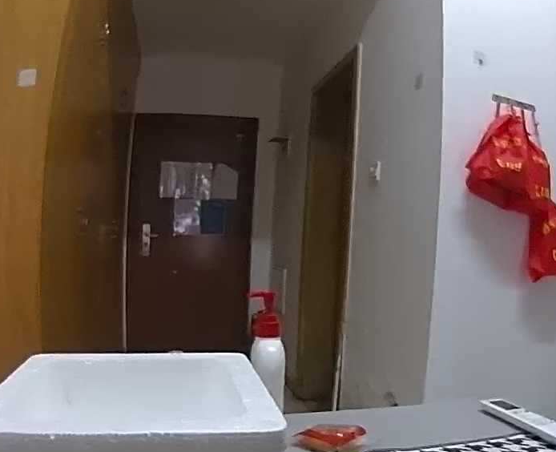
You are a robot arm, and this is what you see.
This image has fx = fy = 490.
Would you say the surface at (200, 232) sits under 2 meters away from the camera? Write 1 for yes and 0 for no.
0
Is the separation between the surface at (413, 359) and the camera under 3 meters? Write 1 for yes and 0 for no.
1
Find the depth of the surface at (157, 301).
4.0 meters
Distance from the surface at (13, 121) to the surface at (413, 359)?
1.6 meters
